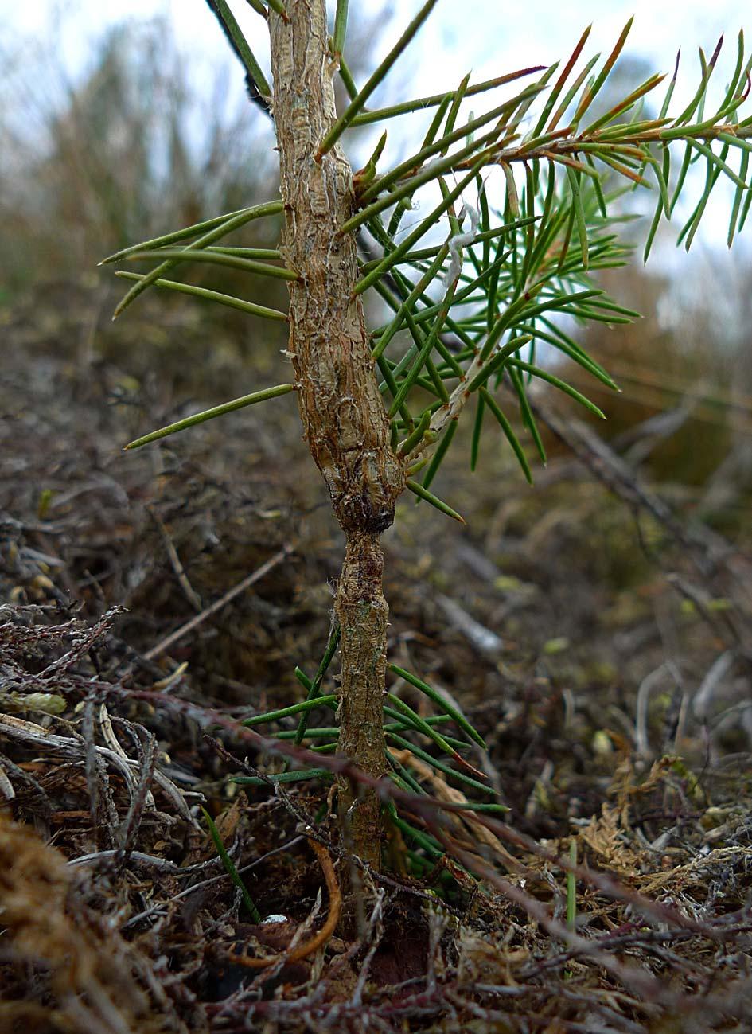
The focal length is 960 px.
What is the longest dimension of the dry brown stick @ column 218, row 604?
Around 3.0 centimeters, longest side.
How far is it from the curved orange twig @ column 321, row 932 over to the dry brown stick @ column 218, row 604?
roughly 6.3 centimeters
Is it the dry brown stick @ column 218, row 604 or the curved orange twig @ column 321, row 932 that's farther from the camera?
The dry brown stick is deeper.
